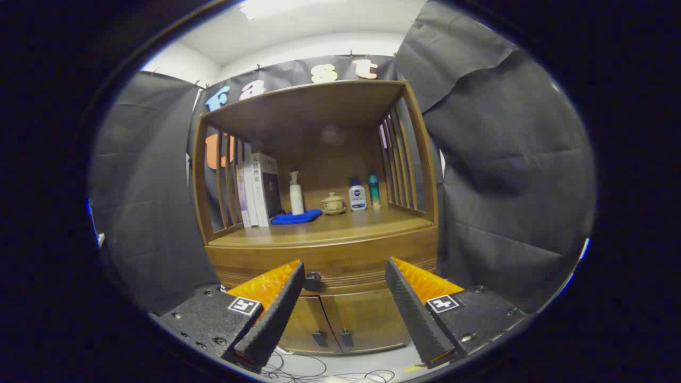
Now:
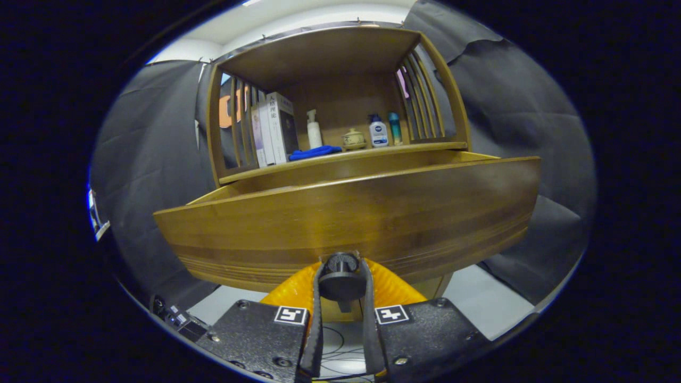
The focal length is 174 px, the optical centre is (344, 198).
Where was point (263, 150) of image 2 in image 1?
[247, 212]
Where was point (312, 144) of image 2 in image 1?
[293, 208]
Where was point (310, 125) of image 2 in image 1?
[292, 187]
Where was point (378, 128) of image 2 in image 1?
[356, 193]
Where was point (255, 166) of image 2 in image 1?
[240, 226]
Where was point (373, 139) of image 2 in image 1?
[351, 203]
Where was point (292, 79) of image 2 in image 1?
[277, 135]
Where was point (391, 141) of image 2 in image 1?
[369, 204]
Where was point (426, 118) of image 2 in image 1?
[401, 184]
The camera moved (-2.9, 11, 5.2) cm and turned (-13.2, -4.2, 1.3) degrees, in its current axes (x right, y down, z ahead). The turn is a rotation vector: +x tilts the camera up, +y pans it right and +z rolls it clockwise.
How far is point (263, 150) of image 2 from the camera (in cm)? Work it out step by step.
Match in image 1: (247, 212)
Lens distortion: too large to triangulate
Depth ~ 48.5 cm
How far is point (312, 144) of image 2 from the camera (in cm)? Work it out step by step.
Match in image 1: (293, 208)
Lens distortion: too large to triangulate
Depth ~ 58.6 cm
